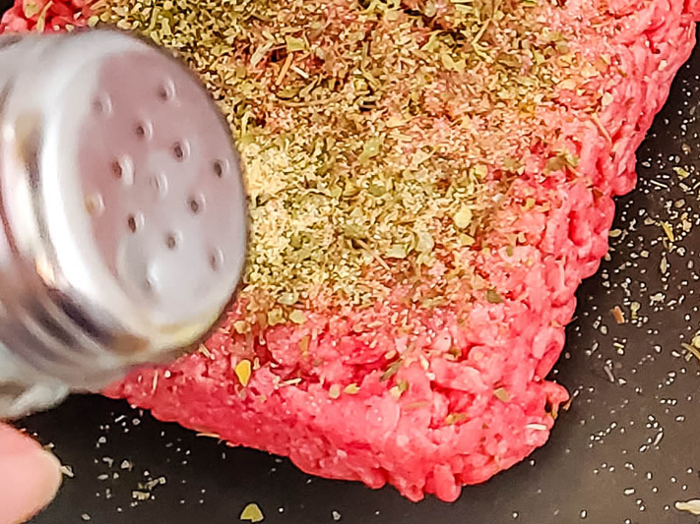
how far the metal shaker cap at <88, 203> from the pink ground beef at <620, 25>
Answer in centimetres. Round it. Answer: 11 centimetres.
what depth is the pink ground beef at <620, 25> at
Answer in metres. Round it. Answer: 0.33 metres.
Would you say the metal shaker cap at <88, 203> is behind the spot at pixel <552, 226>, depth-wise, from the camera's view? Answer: No.
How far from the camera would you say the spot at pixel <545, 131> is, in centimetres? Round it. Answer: 33 centimetres.
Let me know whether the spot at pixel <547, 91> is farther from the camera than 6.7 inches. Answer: Yes.
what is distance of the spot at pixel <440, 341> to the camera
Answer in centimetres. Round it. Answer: 32 centimetres.
